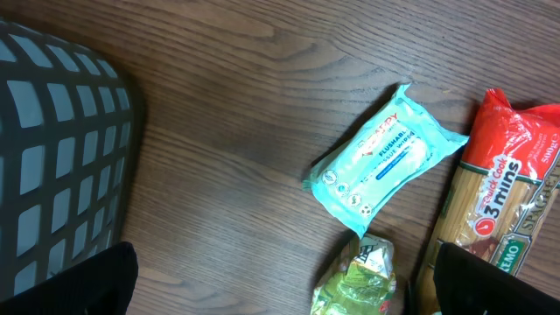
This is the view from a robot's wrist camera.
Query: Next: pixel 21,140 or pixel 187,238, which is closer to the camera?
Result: Pixel 21,140.
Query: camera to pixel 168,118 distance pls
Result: 27.6 cm.
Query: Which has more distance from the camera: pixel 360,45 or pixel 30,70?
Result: Pixel 360,45.
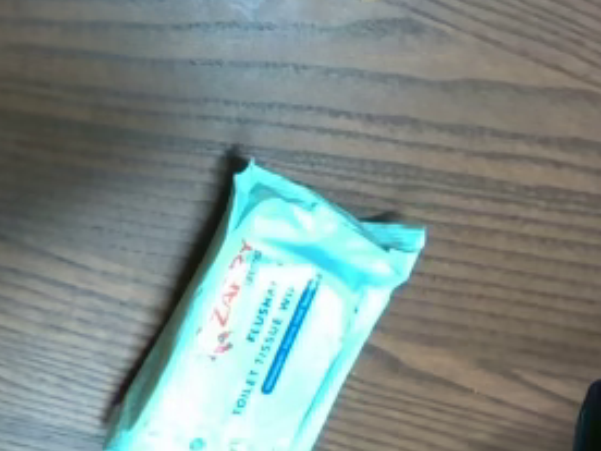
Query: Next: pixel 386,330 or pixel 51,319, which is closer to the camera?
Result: Pixel 51,319.
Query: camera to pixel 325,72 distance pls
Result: 25.8 cm.
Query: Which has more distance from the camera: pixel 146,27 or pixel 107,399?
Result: Pixel 107,399.
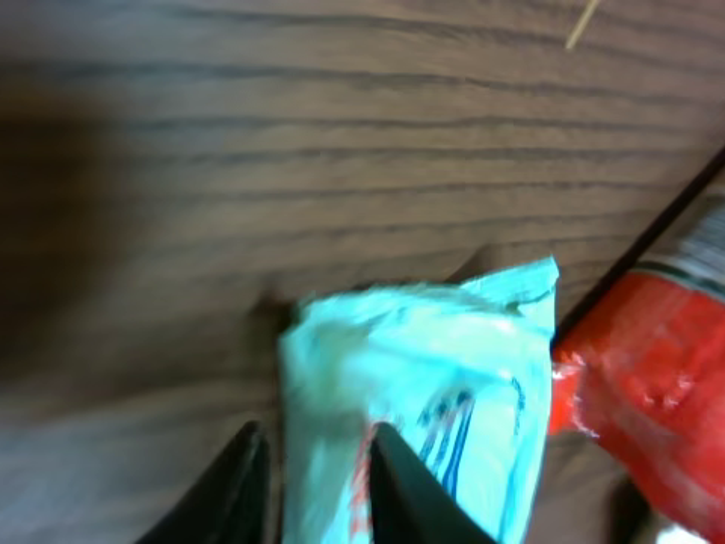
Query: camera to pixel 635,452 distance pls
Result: 17.3 cm.
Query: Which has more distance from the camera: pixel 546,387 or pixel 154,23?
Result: Pixel 546,387.
